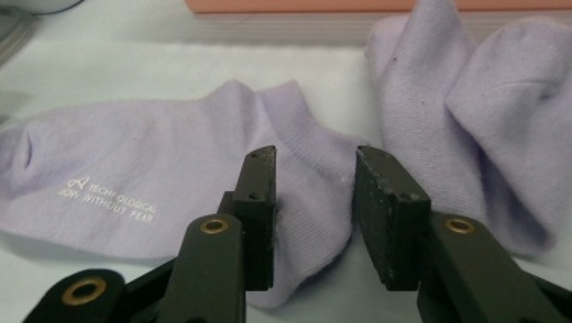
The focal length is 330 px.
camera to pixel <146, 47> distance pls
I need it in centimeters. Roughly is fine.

The depth is 21 cm.

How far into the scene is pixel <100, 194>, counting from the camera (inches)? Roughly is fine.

5 in or so.

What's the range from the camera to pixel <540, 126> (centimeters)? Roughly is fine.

9 cm from the camera.

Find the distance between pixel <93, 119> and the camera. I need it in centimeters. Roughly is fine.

Somewhere near 16 cm.

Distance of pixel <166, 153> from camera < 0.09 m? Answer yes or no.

No.

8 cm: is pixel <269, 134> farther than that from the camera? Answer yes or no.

Yes.

